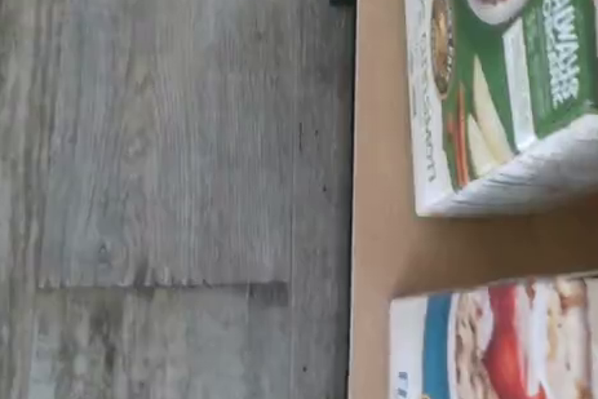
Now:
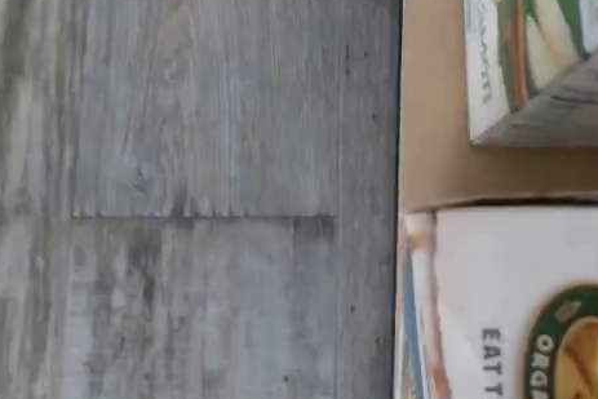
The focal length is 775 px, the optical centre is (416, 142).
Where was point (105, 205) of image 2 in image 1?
[69, 277]
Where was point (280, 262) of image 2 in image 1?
[237, 327]
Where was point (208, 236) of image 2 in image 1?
[168, 304]
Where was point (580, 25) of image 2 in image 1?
[512, 128]
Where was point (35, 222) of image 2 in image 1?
[1, 294]
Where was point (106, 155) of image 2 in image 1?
[71, 229]
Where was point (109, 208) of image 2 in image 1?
[72, 279]
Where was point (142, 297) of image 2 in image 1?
[104, 363]
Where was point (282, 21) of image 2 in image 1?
[239, 103]
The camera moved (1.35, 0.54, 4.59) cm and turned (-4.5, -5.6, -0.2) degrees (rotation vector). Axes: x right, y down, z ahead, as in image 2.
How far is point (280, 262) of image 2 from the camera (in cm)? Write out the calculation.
Same point in image 1: (237, 327)
Lens distortion: small
Corrected for the turn = (237, 327) rotated by (4.5, 5.6, 0.2) degrees = (317, 261)
Disparity in x = 317 - 280 = 37 px
Pixels from centre = 317 - 416 = -99 px
Depth = (focal length * move right - pixels from centre * move ahead) / disparity = (775 * 1.35 - (-99) * 4.59) / 37 = (1046.25 - (-454.41)) / 37 = 1500.66 / 37 = 40.6 cm
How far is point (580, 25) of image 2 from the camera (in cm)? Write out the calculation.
Same point in image 1: (512, 128)
Lens distortion: small
Corrected for the turn = (512, 128) rotated by (4.5, 5.6, 0.2) degrees = (591, 67)
Disparity in y = 67 - 25 = 42 px
Pixels from centre = 67 - 142 = -75 px
Depth = (focal length * move down - pixels from centre * move ahead) / disparity = (775 * 0.54 - (-75) * 4.59) / 42 = (418.5 - (-344.25)) / 42 = 762.75 / 42 = 18.2 cm
